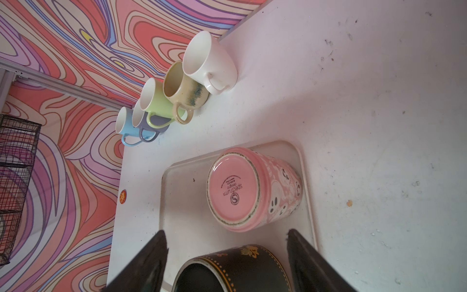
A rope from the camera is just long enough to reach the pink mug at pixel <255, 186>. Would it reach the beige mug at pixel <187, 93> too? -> No
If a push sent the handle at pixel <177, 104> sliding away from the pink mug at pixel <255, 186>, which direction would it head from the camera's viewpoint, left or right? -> Left
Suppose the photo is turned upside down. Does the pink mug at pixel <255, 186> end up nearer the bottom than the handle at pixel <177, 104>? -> No
